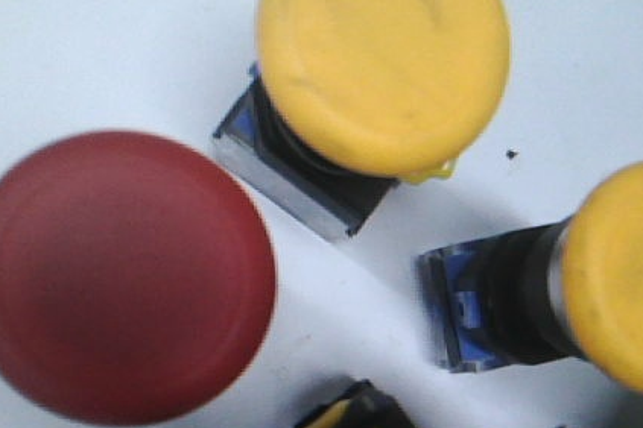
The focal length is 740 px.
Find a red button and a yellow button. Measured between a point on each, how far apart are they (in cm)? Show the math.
Red button: at (117, 275), depth ≈ 9.5 cm
Yellow button: at (388, 78), depth ≈ 10.7 cm
Offset across the image ≈ 4.5 cm
Depth offset = 10.7 − 9.5 = 1.2 cm
Distance = √(offset across the image² + depth offset²) = √(4.5² + 1.2²) = 4.7 cm
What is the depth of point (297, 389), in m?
0.176
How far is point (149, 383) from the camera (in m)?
0.096
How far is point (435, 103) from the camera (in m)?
0.109
